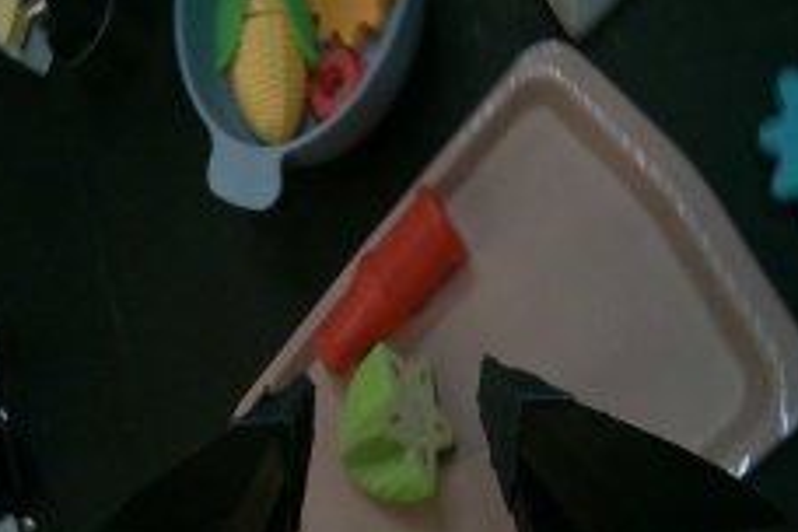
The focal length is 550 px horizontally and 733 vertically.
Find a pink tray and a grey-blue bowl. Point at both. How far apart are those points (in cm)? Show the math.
Pink tray: at (603, 264), depth ≈ 22.4 cm
Grey-blue bowl: at (243, 173), depth ≈ 23.3 cm
Offset in the image plane ≈ 15.2 cm
Depth offset = 23.3 − 22.4 = 0.9 cm
Distance = √(offset in the image plane² + depth offset²) = √(15.2² + 0.9²) = 15.2 cm
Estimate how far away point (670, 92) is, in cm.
22.0
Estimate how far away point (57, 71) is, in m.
0.346
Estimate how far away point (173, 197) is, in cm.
30.4
